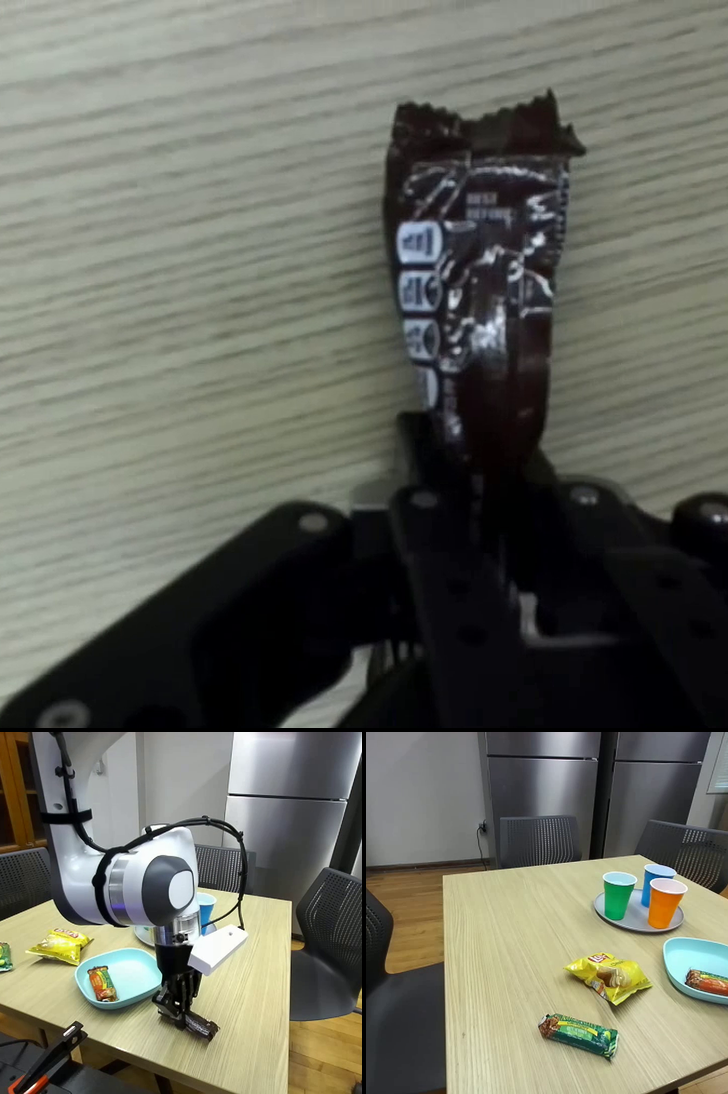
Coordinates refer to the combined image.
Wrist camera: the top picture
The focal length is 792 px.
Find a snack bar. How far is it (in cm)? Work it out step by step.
Location: (483, 285)
Edges: (443, 449), (492, 114)
Span in the image = √((492 − 443)² + (449 − 114)²) = 339 px
Real span ≈ 6.2 cm
Depth = focal length × real span / span in the image = 792 × 6.2 / 339 = 14.5 cm
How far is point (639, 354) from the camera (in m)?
0.18
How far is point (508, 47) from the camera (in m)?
0.16
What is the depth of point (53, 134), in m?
0.16
